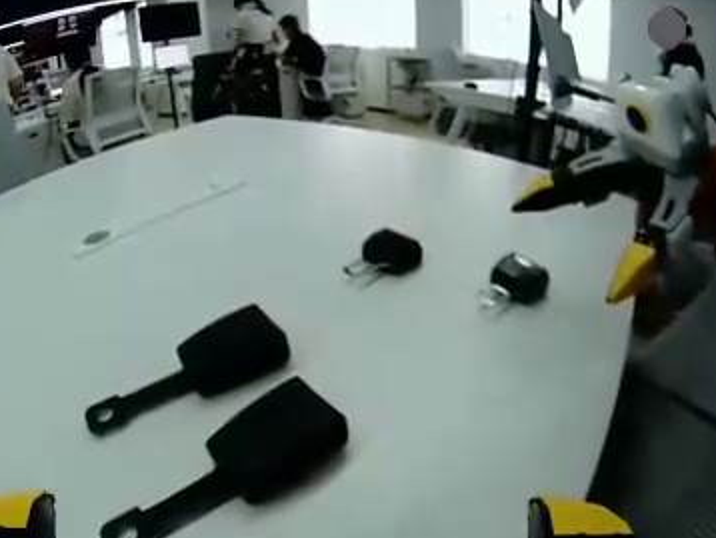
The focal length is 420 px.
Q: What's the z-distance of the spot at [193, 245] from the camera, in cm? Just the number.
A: 47.2
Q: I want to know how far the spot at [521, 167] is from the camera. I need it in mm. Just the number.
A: 771
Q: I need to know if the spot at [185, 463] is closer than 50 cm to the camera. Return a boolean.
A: True
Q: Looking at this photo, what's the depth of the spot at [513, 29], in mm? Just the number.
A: 3651
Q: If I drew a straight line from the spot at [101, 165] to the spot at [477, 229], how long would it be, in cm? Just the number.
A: 84.5
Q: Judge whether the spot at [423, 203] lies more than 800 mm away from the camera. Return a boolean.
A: False
